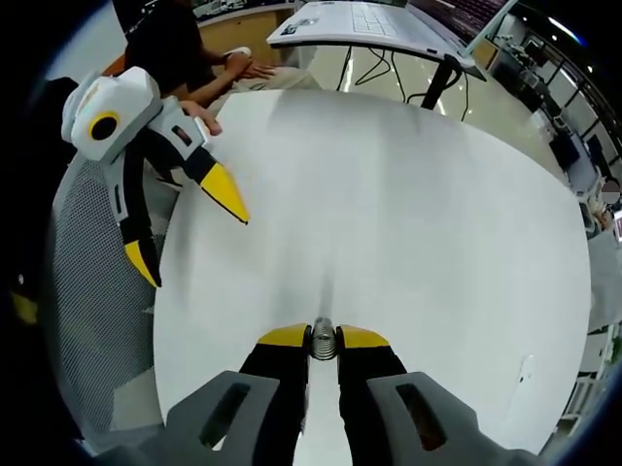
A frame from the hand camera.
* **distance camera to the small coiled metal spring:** 10.1 cm.
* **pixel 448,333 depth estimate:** 19.1 cm.
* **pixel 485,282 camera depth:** 20.8 cm.
